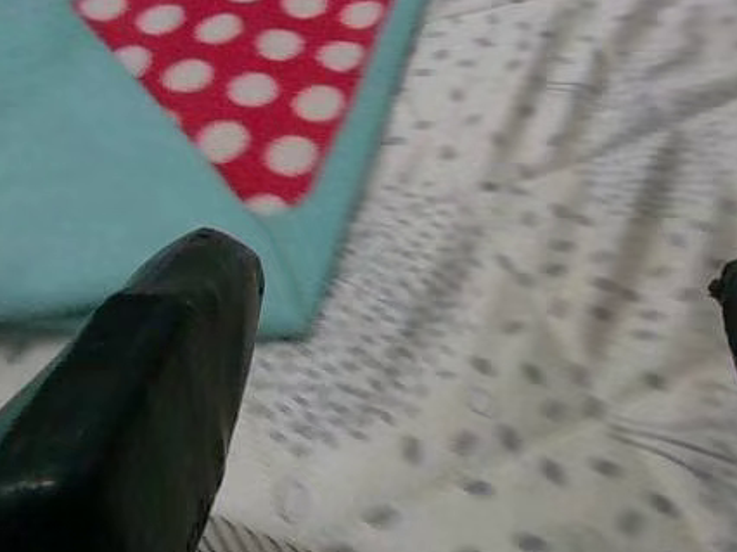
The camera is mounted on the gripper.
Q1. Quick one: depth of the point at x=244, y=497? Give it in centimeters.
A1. Estimated at 14.3 cm.

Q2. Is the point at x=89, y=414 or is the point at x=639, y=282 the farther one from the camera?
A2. The farther one is the point at x=639, y=282.

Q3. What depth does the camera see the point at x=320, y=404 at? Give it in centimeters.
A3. The point at x=320, y=404 sits about 15.2 cm away.

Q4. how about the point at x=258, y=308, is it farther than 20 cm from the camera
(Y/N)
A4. N

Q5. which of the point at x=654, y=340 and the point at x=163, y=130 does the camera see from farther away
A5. The point at x=163, y=130 lies farther out.

